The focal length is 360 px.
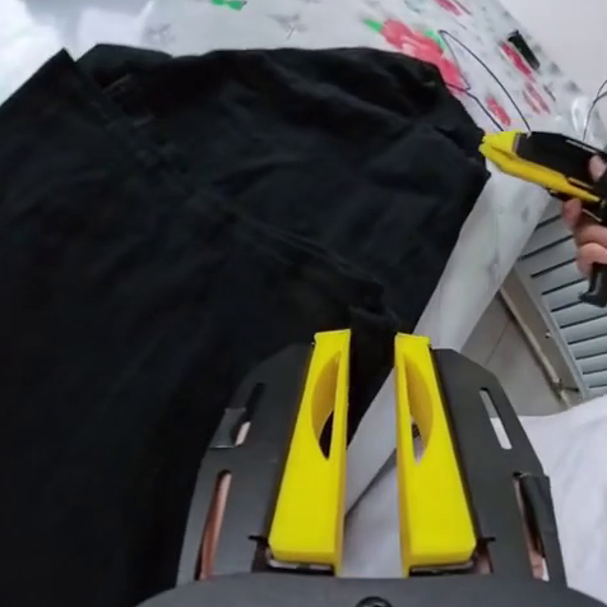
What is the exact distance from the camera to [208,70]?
278 millimetres

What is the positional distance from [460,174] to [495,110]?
42.9cm

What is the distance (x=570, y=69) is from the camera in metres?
0.985

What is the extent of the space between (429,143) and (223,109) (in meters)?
0.223

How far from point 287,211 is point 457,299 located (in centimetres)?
21.9

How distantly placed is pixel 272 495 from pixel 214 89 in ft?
1.037

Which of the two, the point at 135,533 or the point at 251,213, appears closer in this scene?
the point at 135,533

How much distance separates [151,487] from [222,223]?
7.01 inches

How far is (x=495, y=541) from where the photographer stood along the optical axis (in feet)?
0.171

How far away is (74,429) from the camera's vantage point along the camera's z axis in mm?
172

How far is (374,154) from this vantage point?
344 mm

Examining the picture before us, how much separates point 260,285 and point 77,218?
0.433 feet

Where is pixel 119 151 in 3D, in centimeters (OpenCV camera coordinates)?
(-13.5, -10.8, 23.2)

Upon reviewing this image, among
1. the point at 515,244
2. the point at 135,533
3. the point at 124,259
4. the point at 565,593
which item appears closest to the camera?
the point at 565,593

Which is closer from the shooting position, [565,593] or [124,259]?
[565,593]

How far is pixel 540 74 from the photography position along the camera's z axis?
1.013 m

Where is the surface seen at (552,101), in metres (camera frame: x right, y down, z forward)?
(0.812, -0.732, 0.932)

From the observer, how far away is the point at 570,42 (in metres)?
0.933

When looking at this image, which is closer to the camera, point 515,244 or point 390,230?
point 390,230

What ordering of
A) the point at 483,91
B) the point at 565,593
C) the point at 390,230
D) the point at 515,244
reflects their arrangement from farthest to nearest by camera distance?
the point at 483,91 > the point at 515,244 > the point at 390,230 > the point at 565,593

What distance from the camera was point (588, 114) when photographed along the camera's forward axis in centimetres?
94.2

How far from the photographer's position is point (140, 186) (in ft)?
0.769

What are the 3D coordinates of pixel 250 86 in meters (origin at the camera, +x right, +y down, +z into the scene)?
(-0.056, -0.199, 0.302)
